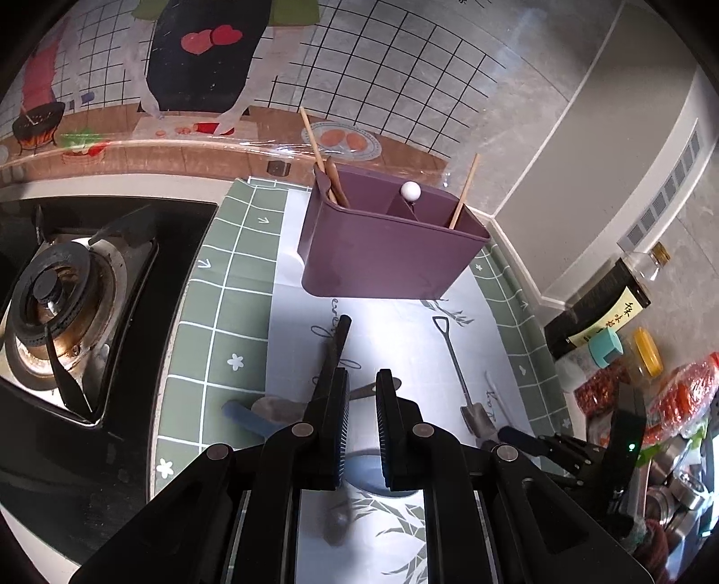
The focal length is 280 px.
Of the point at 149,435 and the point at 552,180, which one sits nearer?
the point at 149,435

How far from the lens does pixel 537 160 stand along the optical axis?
0.36 meters

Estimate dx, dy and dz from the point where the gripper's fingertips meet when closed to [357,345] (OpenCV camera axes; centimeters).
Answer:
(-0.3, 0.5, 13.2)

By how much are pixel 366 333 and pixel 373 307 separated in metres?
0.04

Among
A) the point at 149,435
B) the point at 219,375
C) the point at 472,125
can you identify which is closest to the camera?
the point at 149,435

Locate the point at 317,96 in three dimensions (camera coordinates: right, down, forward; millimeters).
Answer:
(-57, -272, 285)

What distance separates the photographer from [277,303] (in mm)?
256

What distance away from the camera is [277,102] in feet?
0.93

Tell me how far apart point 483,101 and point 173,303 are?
468 millimetres

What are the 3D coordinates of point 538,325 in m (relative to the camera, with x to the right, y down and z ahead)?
(0.263, 0.033, 0.347)

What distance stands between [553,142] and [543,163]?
0.154 ft

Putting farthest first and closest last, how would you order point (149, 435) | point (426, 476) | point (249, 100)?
point (249, 100) > point (149, 435) > point (426, 476)

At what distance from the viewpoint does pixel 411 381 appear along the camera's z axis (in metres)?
0.26

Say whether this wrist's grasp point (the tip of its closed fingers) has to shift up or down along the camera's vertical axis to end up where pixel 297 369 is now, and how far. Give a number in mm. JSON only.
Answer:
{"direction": "down", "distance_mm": 21}

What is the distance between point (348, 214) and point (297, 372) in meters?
0.14

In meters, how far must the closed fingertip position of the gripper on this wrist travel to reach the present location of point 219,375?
0.13

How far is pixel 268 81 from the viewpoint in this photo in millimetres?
254

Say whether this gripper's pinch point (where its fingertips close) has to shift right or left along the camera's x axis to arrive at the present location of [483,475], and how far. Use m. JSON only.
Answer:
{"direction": "right", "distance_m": 0.035}

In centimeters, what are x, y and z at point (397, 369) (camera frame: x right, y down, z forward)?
(3.6, 6.4, 26.1)

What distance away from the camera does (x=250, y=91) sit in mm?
261

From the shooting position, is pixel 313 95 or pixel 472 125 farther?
pixel 472 125

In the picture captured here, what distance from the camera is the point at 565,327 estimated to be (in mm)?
362

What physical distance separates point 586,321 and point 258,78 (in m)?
0.58

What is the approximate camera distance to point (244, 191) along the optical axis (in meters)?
0.34

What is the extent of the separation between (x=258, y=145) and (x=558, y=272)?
473 millimetres

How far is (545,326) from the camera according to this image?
1.348 feet

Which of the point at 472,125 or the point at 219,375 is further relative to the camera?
the point at 472,125
